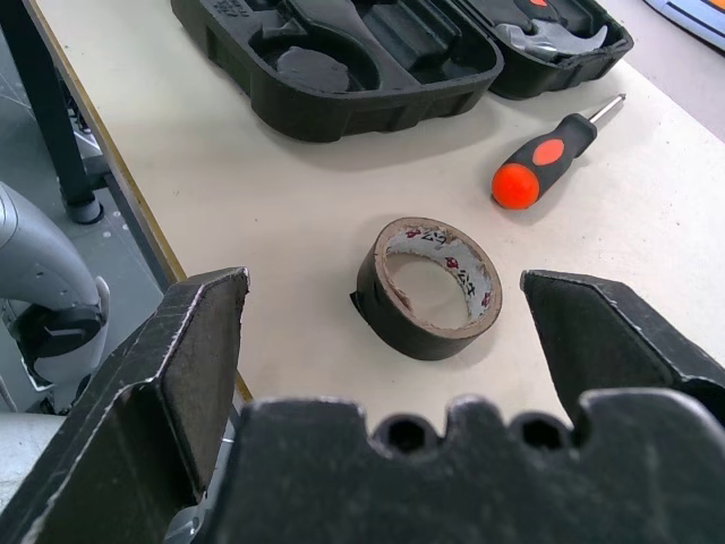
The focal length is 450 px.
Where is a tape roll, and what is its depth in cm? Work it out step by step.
Position in the image: (381, 303)
Opposite edges: (376, 239), (475, 337)
Size in pixels = √((475 - 376)² + (337 - 239)²) = 139 px
Real size ≈ 4.8 cm
Depth = focal length × real size / size in pixels = 450 × 4.8 / 139 = 15.5 cm
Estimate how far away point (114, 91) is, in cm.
18.8
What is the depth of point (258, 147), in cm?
19.2
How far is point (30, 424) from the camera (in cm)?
25.0
